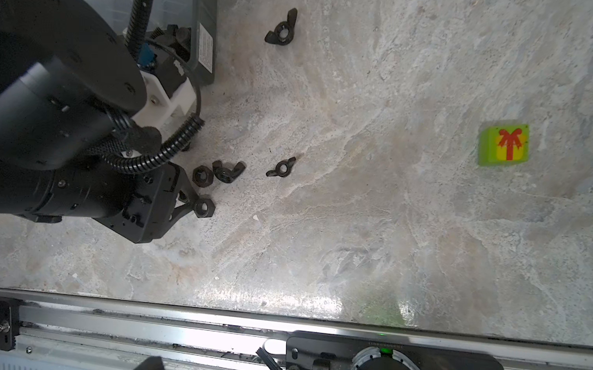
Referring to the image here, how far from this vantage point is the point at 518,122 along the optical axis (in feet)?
0.800

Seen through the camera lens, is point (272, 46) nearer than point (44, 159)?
No

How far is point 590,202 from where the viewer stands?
0.226 m

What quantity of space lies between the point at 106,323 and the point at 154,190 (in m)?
0.247

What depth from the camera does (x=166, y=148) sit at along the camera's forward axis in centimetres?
18.1

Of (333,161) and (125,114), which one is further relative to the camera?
(333,161)

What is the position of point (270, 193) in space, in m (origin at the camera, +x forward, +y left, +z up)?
(0.294, 0.029, -0.011)

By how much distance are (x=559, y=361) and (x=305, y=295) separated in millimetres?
234

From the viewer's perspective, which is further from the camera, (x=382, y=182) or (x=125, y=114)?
(x=382, y=182)

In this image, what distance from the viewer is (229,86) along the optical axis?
1.031 ft

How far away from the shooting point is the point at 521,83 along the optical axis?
24.6 centimetres

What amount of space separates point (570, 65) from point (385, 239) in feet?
0.678

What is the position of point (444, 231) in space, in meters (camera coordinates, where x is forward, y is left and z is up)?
(0.250, -0.142, -0.043)

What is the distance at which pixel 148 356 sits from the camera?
310 mm

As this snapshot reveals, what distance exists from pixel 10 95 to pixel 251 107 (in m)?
0.205

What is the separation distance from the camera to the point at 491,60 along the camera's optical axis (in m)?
0.253

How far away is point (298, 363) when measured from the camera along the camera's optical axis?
26.1cm

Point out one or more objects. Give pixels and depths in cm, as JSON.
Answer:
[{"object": "green cube", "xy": [504, 148], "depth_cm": 22.7}]
